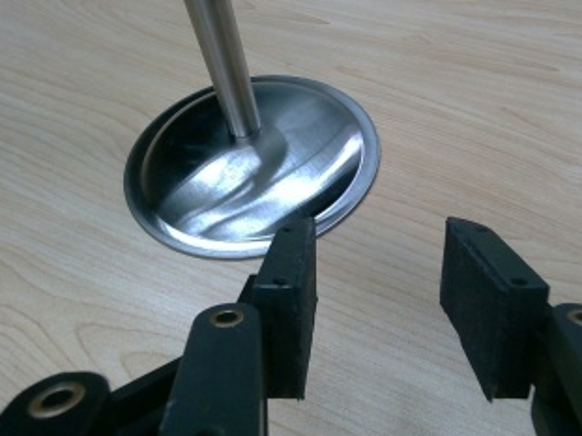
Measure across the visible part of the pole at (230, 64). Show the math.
Physical span ≈ 1.9 cm
Endpoints: (208, 72), (245, 60)
Span in the image = √((245 − 208)² + (72 − 60)²) = 39 px
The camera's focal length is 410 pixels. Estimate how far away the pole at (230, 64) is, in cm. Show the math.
Depth = focal length × physical span ÷ span in the image = 410 × 1.9 ÷ 39 = 20.0 cm
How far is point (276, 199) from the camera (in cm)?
21.3
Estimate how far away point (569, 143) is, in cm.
23.8
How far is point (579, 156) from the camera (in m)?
0.23
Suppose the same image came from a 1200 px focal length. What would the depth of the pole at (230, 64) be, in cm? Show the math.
Depth = focal length × physical span ÷ span in the image = 1200 × 1.9 ÷ 39 = 58.5 cm
